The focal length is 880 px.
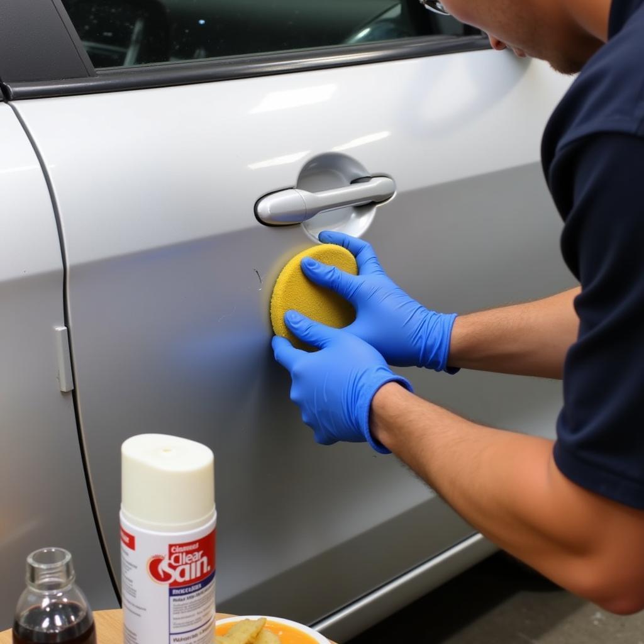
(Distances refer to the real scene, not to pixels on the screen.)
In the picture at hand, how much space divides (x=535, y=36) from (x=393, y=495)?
77cm

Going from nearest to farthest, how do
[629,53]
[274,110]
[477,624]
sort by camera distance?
[629,53]
[274,110]
[477,624]

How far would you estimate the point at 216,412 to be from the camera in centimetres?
114

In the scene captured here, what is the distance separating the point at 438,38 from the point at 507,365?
0.59 meters

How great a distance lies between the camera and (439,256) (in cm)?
137

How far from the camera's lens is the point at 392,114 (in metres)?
1.30

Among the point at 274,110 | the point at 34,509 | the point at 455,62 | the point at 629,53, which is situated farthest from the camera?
the point at 455,62

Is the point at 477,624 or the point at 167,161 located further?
the point at 477,624

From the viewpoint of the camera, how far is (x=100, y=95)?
3.54 ft

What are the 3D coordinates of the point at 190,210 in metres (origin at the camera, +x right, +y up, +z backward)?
(-0.16, 0.13, -1.06)

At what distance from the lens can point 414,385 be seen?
1428 millimetres

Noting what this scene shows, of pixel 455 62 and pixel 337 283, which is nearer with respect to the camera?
pixel 337 283

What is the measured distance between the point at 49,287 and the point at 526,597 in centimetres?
147

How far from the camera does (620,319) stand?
749 mm

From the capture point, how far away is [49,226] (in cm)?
95

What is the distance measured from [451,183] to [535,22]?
1.25 feet

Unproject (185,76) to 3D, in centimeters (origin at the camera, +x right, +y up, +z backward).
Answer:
(-18, 32, -116)

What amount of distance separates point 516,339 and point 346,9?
2.27 feet

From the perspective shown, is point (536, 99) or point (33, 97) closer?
point (33, 97)

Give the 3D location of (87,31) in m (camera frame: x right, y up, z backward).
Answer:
(-0.34, 0.42, -1.29)

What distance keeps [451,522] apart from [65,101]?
3.26ft

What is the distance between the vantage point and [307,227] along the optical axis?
1231 mm

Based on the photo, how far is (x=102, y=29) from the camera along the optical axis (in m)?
1.30
